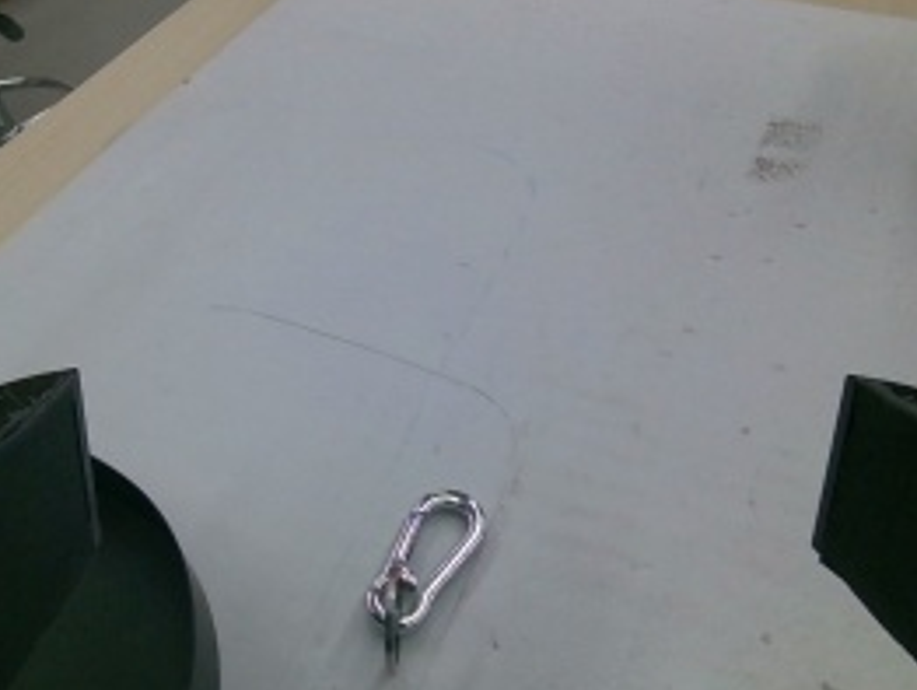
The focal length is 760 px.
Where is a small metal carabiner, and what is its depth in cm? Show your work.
Location: (397, 579)
Endpoints: (378, 620), (467, 498)
Size in the image = sqrt((467 - 378)**2 + (620 - 498)**2) = 151 px
Real size ~ 4.6 cm
Depth = focal length * real size / size in the image = 760 * 4.6 / 151 = 23.2 cm
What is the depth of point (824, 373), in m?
0.262
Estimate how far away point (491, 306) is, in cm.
29.0
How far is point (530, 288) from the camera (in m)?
0.294
